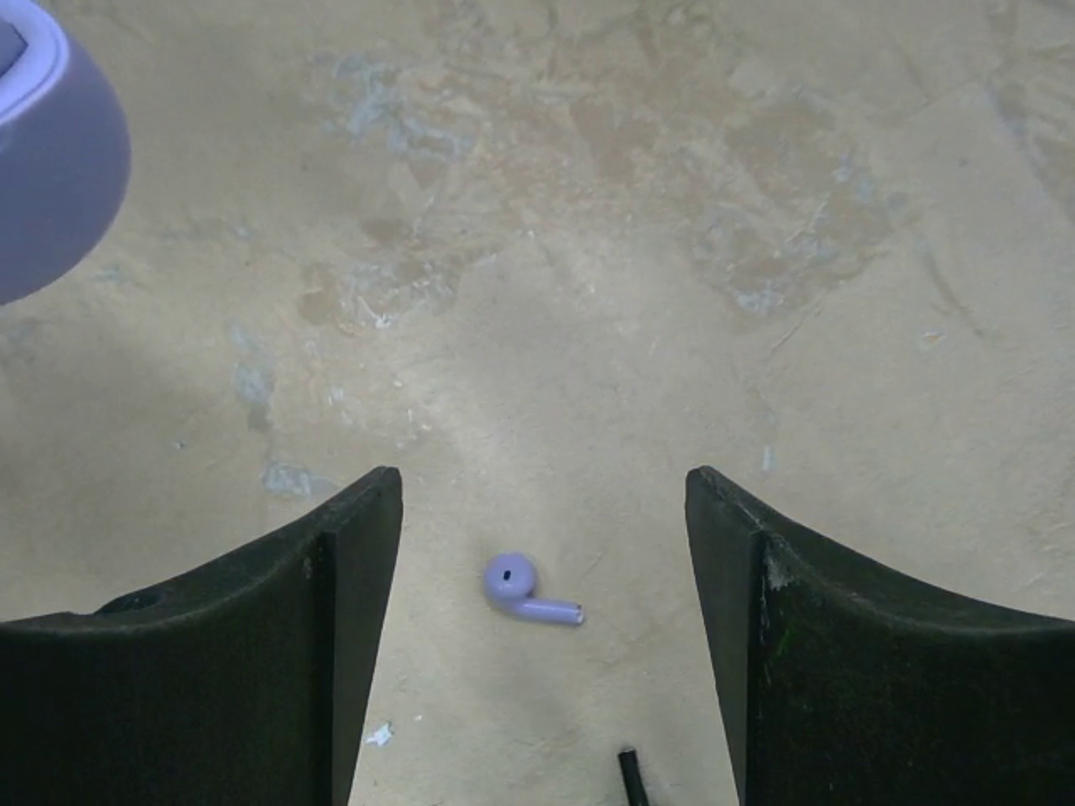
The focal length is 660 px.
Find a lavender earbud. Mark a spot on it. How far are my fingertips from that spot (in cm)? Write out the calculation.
Where the fingertips would meet: at (543, 481), depth ≈ 15.0 cm
Lavender earbud: at (509, 571), depth ≈ 20.6 cm
Forward = object depth - fingertip depth = 20.6 - 15.0 = 5.6 cm
Right of the fingertips ≈ -1.1 cm
Down from the fingertips ≈ 3.4 cm
Total distance = √(forward² + right² + down²) = √(5.6² + (-1.1)² + 3.4²) = 6.6 cm
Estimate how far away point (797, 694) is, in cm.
8.3
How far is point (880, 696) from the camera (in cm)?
6.2
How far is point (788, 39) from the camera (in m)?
0.260
